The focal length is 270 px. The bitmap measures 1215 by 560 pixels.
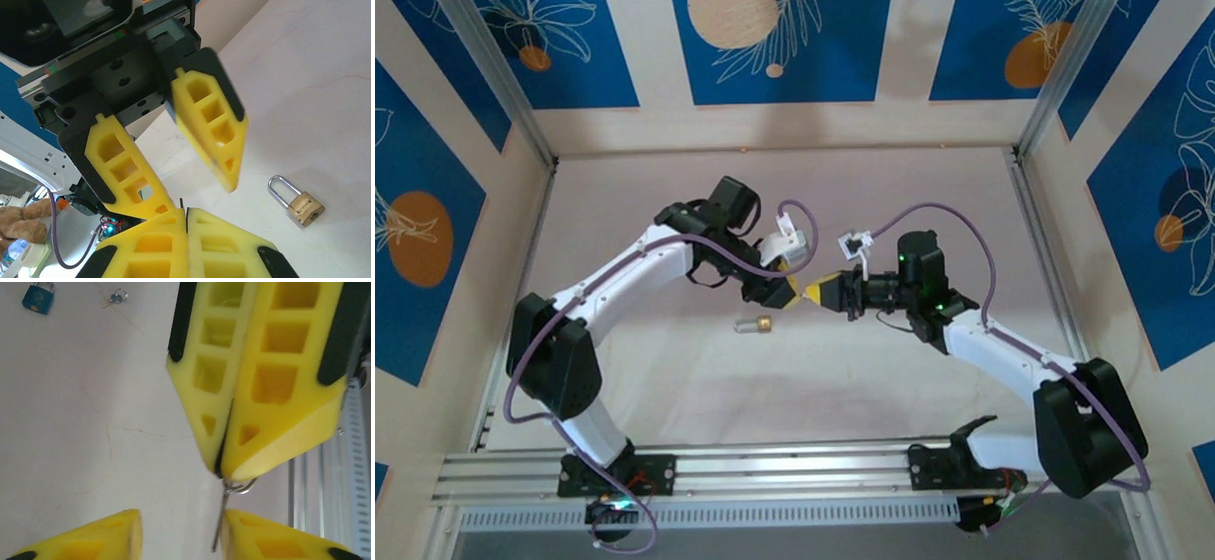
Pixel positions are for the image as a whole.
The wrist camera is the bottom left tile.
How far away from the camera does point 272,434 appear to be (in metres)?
0.07

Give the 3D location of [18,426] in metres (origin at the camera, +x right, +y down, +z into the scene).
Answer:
(-0.156, 0.005, 0.242)

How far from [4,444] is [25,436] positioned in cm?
1.8

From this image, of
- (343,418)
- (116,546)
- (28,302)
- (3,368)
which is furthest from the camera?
(343,418)

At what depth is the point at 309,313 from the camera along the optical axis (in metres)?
0.07

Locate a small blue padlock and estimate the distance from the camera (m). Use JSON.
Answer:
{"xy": [39, 295], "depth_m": 0.279}

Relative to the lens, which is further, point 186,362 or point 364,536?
point 364,536

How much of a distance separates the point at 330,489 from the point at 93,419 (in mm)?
308

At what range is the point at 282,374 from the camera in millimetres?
71

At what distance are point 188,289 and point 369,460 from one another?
431mm

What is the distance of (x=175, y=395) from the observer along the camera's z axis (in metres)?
0.31

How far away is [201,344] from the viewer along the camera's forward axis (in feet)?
0.27

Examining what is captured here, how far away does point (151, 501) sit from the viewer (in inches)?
10.48

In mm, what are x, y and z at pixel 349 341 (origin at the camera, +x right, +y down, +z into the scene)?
(37, -18, 62)

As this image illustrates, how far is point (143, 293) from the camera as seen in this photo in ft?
1.12

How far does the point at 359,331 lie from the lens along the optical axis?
0.06 m

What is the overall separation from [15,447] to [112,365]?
128 mm

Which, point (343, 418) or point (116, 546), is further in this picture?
point (343, 418)
